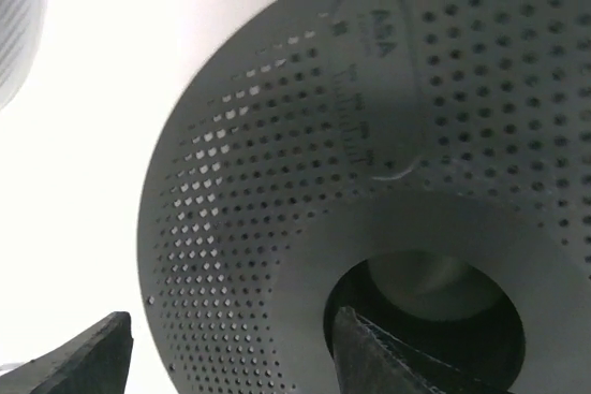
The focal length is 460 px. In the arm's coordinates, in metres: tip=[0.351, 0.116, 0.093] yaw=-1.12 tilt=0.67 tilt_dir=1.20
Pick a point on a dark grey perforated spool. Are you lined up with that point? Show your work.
Dark grey perforated spool: pixel (460, 129)
Spot straight below the gripper: (246, 303)
Offset right in the picture ≈ 0.057 m
Offset up in the picture ≈ 0.060 m
Picture right, in the arm's axes = (cos(yaw), sin(yaw)) = (cos(-1.12), sin(-1.12)) = (0.436, -0.900)
Picture up, in the arm's axes = (-sin(yaw), cos(yaw)) = (0.900, 0.436)
Move = offset right * picture right + offset up * picture up = 0.057 * (0.436, -0.900) + 0.060 * (0.900, 0.436) = (0.079, -0.025) m
New position = tip + move = (0.351, 0.116) + (0.079, -0.025) = (0.430, 0.091) m
Distance to move = sqrt(0.079^2 + (-0.025)^2) = 0.083 m
Lined up (within 0.02 m)? 0.083 >= 0.02, so no
